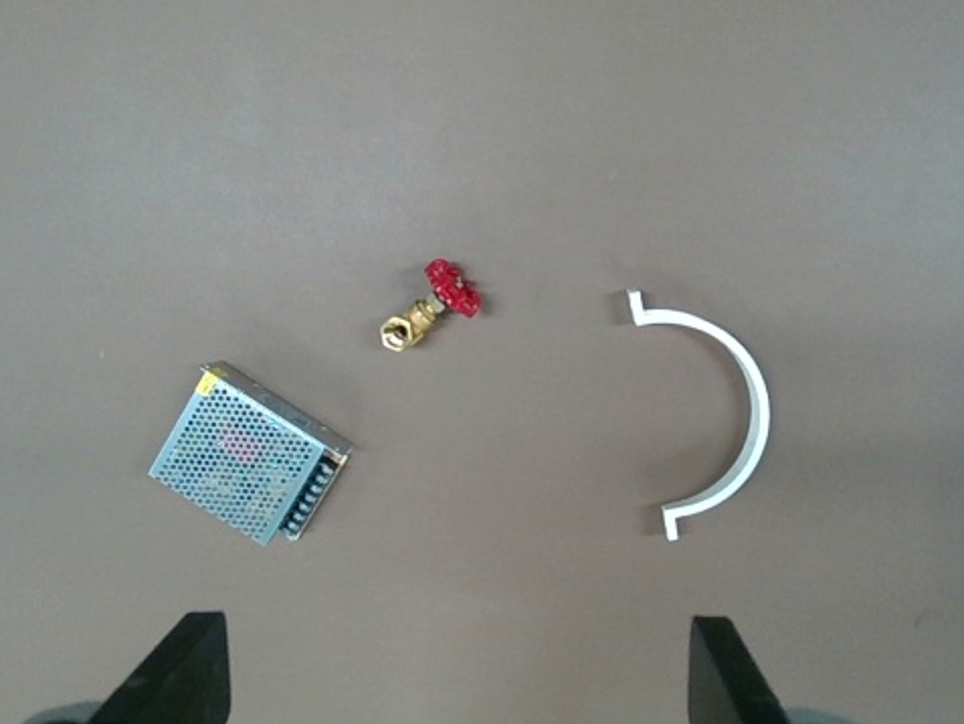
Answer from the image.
Setting something down next to the white curved bracket but not between the red-handled brass valve and the white curved bracket, which side of the white curved bracket should it go, right or left?
right

If a robot asked for the item further left, in the camera's view, chose wrongly, which did it take, the red-handled brass valve or the white curved bracket?
the white curved bracket

